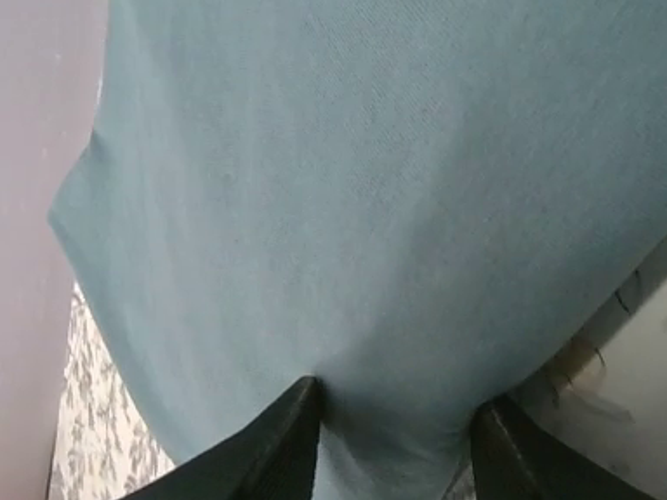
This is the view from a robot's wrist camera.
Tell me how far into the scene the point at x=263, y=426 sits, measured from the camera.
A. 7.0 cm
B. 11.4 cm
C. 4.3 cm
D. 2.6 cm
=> B
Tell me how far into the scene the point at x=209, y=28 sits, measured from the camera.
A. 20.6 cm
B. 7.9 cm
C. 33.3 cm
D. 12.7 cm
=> A
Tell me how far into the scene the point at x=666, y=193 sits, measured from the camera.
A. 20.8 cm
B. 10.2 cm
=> B
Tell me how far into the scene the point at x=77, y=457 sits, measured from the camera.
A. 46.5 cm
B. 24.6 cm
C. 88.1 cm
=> A
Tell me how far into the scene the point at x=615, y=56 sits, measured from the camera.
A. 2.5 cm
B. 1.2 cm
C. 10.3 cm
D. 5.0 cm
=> C
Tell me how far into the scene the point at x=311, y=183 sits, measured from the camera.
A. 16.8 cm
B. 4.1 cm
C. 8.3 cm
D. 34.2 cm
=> A
